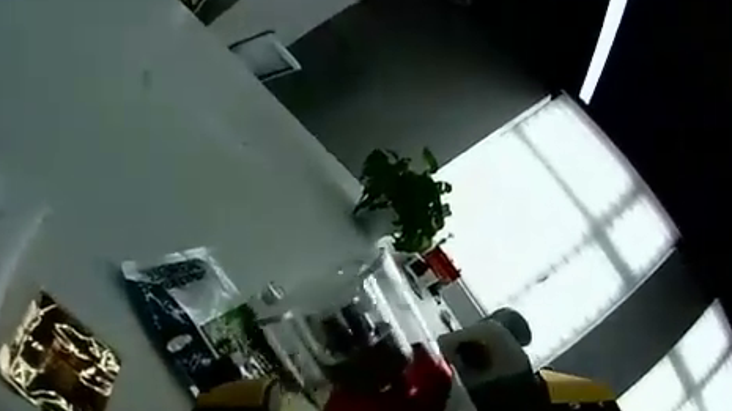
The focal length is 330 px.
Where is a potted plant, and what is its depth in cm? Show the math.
Position in the image: (410, 196)
Edges: (399, 249), (405, 158)
Span in the image = √((405 − 399)² + (249 − 158)²) = 91 px
Actual span ≈ 32.1 cm
Distance from the camera = focal length × actual span ÷ span in the image = 330 × 32.1 ÷ 91 = 116.4 cm
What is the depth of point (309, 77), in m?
3.03
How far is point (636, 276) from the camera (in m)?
2.23
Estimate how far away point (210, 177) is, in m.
0.35
